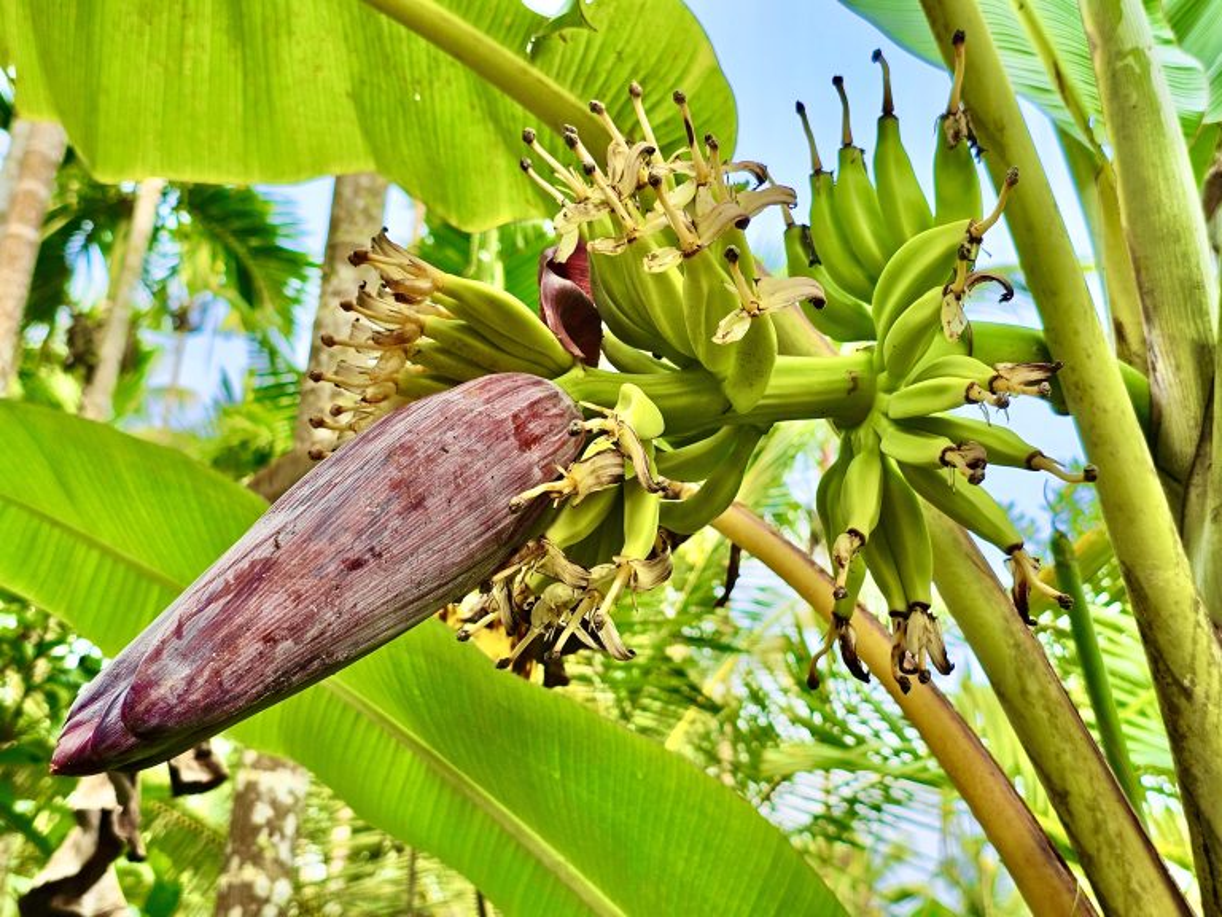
### what is distance of the unripe banana at (858, 199) to the camera
I need it in millimetres.
1161 mm

### What is the distance between the camera and point (799, 392)? I need it in millimetres.
1016 mm

### Which has the larger depth value, the banana bunch at (732, 373) or the purple banana blossom at (333, 570)?
The banana bunch

### At what distance from the camera does the green banana at (896, 174) appear? I need it in millimetres.
1140 mm

### From where this photo was taken, how far away is point (500, 409)? I need it in millimetres.
899 mm

### how much behind point (395, 691) is point (263, 152)
I need it in millimetres.
219 mm

### Report the point-to-point distance between the banana bunch at (732, 373) and the unripe banana at (858, 199). I need it in millimetres.
232 mm

